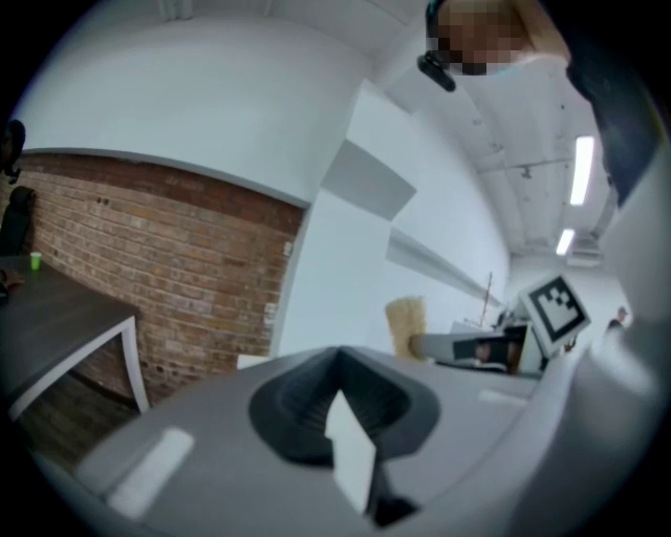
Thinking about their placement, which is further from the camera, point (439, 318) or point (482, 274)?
point (482, 274)

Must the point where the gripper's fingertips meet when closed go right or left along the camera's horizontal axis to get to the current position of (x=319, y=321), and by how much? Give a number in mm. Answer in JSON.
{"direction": "left", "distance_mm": 78}

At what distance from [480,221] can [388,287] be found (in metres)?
1.845

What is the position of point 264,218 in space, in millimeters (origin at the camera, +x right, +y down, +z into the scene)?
(-336, -235, 691)

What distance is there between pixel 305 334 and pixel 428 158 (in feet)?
5.020

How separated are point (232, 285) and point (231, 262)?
10.5 centimetres

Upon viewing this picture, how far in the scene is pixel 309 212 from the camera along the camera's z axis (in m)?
0.638

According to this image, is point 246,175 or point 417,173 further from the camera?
point 417,173

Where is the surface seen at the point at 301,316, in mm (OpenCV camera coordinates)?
(-137, 188, 602)

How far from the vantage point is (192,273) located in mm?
559

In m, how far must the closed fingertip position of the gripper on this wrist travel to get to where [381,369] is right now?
0.044

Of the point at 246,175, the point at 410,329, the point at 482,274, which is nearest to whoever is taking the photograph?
the point at 410,329

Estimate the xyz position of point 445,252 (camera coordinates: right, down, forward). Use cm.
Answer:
(87.5, -13.2, 112.6)

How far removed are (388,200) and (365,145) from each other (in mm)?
271

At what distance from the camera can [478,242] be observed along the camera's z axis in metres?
1.579

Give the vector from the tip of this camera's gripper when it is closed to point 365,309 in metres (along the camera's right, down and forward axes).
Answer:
(0.132, 0.145, 0.626)

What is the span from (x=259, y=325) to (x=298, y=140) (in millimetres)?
895

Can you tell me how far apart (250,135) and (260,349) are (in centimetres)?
99.5

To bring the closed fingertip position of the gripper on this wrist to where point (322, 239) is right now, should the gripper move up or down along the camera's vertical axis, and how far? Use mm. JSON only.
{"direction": "up", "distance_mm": 170}

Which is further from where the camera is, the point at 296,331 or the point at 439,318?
the point at 439,318

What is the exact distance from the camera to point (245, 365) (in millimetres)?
448

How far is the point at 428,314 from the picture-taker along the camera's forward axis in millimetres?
1341

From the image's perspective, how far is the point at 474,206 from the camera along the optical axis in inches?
60.24

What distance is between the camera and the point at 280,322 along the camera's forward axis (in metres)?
0.627

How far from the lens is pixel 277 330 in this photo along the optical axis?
647 millimetres

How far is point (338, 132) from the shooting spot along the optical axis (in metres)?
0.585

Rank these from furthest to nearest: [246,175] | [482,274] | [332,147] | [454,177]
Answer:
1. [482,274]
2. [454,177]
3. [332,147]
4. [246,175]
